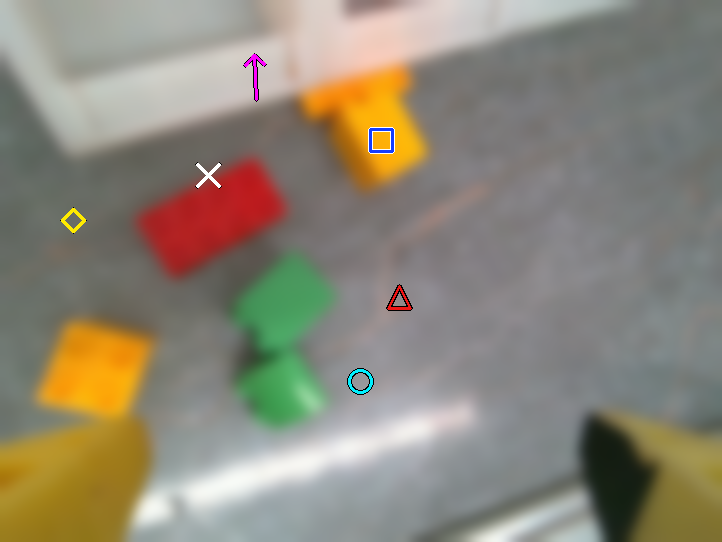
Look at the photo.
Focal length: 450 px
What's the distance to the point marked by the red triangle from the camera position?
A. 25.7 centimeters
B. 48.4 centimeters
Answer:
A.
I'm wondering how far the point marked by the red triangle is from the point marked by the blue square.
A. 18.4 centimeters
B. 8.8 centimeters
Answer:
B.
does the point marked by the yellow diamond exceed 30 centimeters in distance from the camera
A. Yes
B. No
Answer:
B.
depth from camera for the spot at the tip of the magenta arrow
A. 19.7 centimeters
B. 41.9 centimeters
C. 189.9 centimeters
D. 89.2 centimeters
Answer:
A.
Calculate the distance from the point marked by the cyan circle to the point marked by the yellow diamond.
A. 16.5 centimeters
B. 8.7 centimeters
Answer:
A.
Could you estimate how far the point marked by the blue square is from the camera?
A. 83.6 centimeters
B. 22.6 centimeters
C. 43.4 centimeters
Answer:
B.
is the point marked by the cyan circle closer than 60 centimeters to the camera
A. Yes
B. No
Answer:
A.
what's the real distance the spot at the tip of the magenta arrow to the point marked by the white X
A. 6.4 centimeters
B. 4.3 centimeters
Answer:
A.
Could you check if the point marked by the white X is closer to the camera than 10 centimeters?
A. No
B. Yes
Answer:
A.
